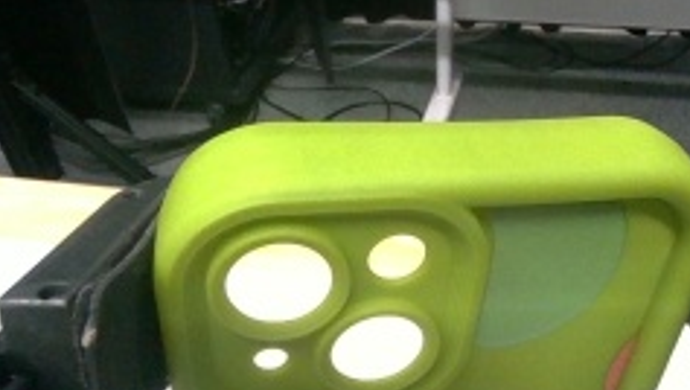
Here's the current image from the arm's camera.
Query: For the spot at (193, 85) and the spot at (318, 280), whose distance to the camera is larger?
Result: The spot at (193, 85).
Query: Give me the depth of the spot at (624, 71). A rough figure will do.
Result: 1.8m.
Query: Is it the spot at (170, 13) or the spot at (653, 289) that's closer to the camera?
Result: The spot at (653, 289).
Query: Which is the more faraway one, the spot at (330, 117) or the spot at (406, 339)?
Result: The spot at (330, 117).
